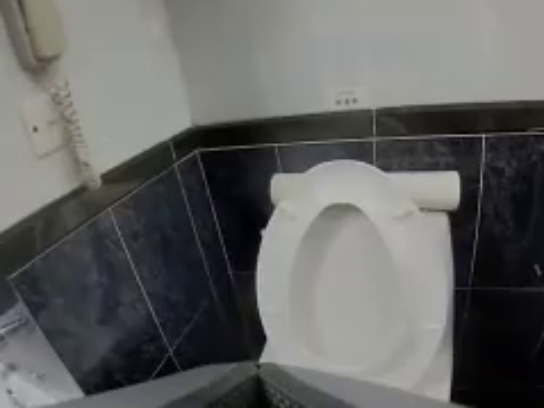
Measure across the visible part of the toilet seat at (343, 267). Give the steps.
Real size ~ 35.1 cm
Endpoints: (259, 251), (451, 289)
Apparent size = sqrt((451 - 259)**2 + (289 - 251)**2) = 196 px
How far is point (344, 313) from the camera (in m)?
0.646
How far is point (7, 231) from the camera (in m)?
0.448
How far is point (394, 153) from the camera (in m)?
0.729
